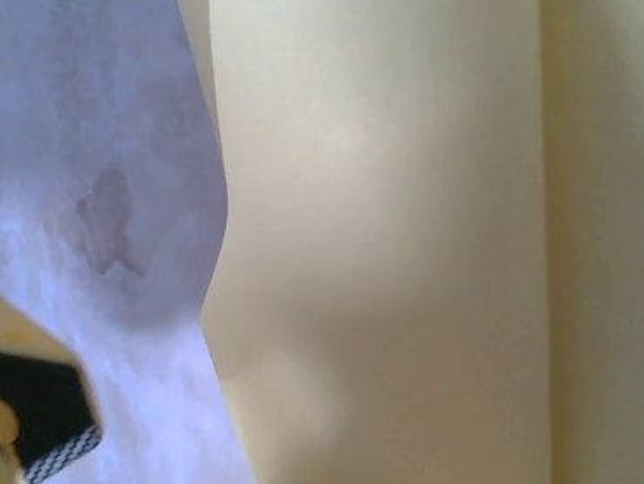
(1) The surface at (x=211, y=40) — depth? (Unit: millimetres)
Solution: 120
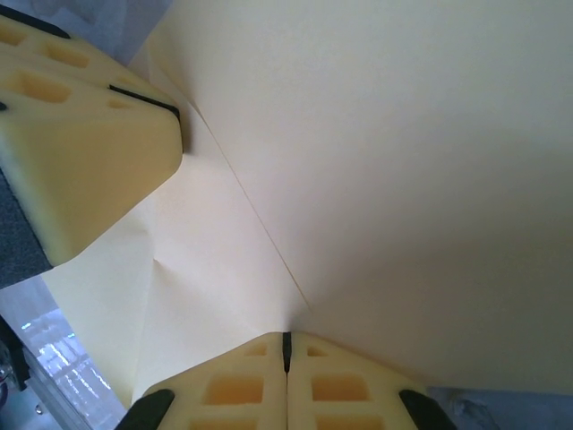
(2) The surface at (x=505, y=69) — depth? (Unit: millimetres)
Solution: 49
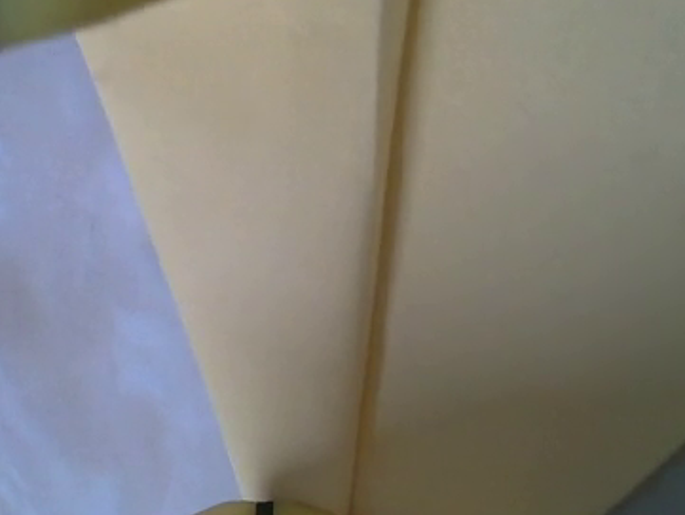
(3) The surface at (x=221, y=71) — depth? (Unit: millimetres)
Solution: 84
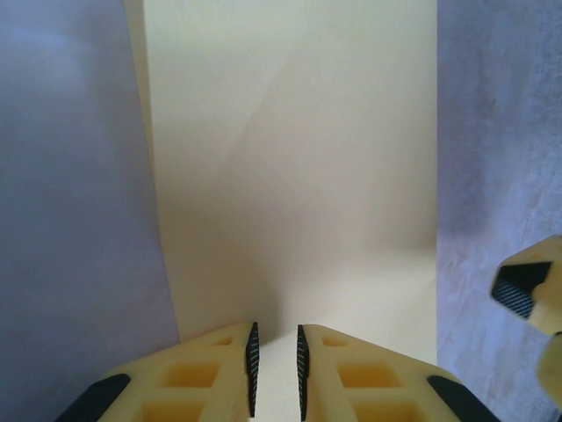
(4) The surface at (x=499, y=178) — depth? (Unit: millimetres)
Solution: 204
